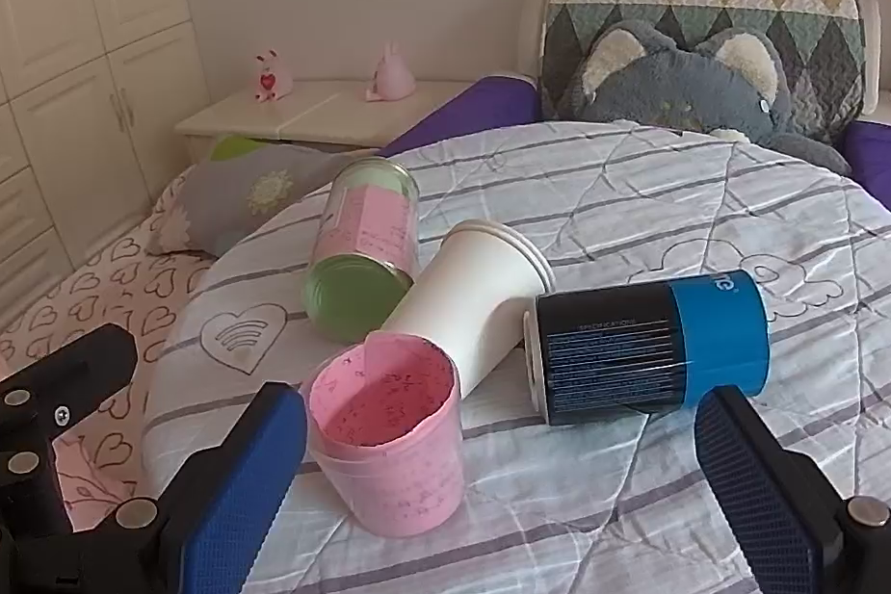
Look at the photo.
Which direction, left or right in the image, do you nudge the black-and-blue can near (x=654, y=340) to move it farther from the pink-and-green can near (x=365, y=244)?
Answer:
Right.
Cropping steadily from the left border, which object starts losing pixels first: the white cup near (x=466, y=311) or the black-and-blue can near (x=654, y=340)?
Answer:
The white cup.
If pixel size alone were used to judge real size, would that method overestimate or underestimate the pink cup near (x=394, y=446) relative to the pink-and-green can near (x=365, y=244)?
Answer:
Overestimate.
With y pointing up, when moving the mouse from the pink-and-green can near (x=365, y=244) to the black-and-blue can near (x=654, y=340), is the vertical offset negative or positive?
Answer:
Negative.
